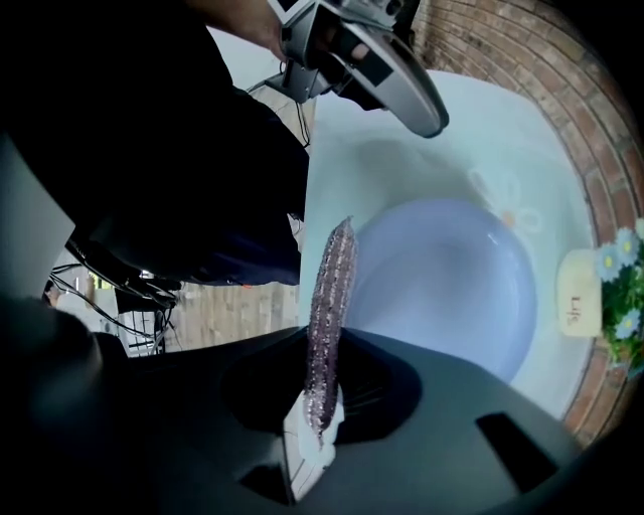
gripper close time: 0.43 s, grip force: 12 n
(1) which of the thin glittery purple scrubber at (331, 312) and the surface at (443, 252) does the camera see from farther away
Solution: the surface at (443, 252)
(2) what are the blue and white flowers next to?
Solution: the cream-colored pot labeled life
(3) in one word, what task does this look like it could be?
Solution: cleaning
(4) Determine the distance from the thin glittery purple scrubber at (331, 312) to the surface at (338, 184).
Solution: 17.3 centimetres
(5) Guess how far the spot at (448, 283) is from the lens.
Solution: 13.8 centimetres
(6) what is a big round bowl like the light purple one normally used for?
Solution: holding food or liquids
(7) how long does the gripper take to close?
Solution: 0.43 s
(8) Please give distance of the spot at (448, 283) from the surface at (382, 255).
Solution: 8.1 centimetres
